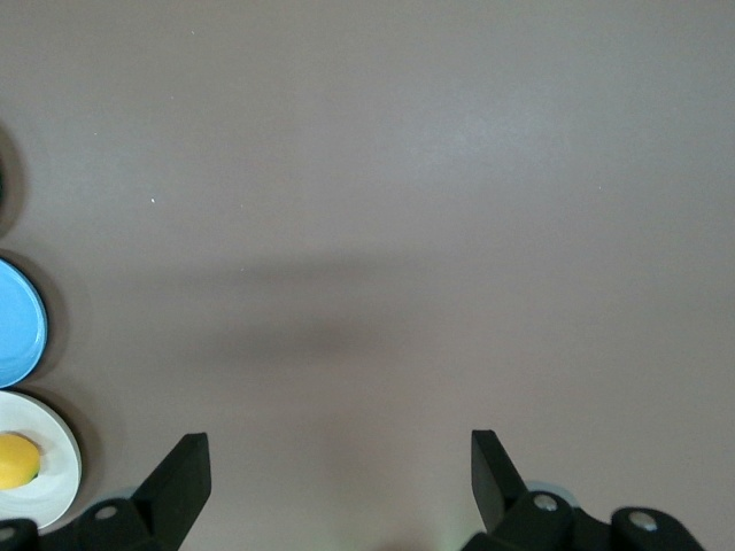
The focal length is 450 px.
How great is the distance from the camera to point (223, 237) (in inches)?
22.63

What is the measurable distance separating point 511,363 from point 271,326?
1.050ft

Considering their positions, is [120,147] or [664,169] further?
[120,147]

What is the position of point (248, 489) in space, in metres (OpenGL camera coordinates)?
(-0.177, -0.308, -0.640)

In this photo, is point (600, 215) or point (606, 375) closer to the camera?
point (600, 215)

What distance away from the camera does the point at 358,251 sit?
0.567 metres

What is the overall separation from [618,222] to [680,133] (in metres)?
0.120

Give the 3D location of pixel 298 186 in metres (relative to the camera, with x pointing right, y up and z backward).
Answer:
(-0.091, 0.114, -0.556)

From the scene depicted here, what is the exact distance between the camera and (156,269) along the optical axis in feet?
1.931

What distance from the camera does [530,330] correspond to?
570mm

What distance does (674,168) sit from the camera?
1.711 feet

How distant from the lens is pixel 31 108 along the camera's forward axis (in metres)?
0.561

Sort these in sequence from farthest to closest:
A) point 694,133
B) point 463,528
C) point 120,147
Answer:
point 463,528, point 120,147, point 694,133

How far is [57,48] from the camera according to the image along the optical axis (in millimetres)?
545

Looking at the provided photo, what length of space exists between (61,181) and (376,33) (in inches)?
17.52

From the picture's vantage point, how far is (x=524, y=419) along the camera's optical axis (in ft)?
1.948

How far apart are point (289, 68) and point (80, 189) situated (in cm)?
31.7

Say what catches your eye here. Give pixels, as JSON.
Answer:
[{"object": "lemon", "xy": [16, 460]}]
